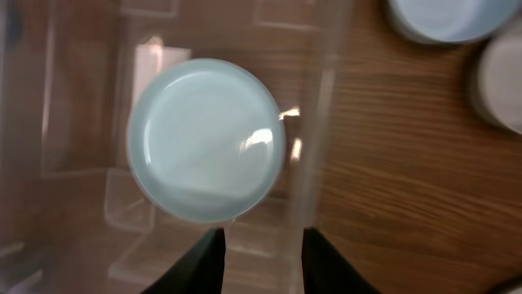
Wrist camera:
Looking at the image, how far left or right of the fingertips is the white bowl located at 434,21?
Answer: Maybe 19.2 cm to the right.
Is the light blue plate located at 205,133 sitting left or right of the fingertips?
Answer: Hmm, left.
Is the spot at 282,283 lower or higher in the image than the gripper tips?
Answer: In the image, the spot at 282,283 appears lower than the gripper tips.
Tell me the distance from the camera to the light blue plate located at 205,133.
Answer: Around 31.8 cm.
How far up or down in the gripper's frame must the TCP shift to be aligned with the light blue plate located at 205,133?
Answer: Move 4.7 cm down.
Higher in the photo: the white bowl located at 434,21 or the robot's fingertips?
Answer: In the photo, the white bowl located at 434,21 appears higher than the robot's fingertips.
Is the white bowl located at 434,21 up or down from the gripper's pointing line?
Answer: Go up.
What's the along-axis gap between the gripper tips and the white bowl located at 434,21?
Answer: 24.9 cm more.
